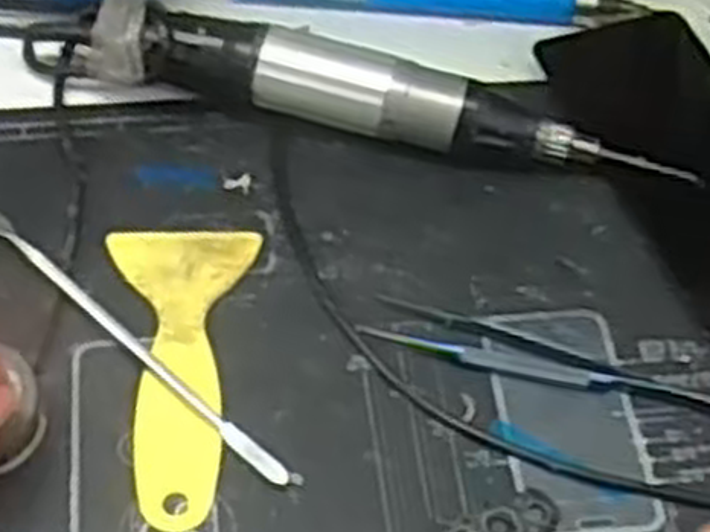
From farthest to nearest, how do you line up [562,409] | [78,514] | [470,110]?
[470,110] > [562,409] > [78,514]

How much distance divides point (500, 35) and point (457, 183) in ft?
0.285

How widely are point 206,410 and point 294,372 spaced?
35 millimetres

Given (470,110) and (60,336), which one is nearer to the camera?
(60,336)

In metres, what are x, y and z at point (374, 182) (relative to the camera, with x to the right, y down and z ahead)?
(0.007, -0.033, 0.481)

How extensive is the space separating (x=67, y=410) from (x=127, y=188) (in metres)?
0.104

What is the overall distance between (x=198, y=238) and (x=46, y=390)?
0.086 metres

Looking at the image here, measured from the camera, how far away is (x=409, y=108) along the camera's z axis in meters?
0.474

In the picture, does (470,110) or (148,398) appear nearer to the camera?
(148,398)

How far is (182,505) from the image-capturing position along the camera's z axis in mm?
386

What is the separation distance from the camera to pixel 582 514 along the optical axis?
1.288 ft

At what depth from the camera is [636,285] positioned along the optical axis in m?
0.456

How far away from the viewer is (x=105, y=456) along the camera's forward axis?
1.298ft

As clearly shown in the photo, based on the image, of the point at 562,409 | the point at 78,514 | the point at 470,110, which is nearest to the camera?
the point at 78,514

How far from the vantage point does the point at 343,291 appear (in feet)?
1.466

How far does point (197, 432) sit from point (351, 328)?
7.0cm

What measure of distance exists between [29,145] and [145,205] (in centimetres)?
5.7

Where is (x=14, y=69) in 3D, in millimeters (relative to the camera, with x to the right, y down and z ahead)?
(-143, -83, 512)

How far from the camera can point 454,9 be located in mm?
545

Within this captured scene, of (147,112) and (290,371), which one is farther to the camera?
(147,112)

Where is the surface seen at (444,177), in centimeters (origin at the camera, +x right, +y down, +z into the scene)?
(3.5, -3.5, 48.3)

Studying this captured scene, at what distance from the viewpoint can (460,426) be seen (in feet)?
1.355

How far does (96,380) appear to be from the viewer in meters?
0.414
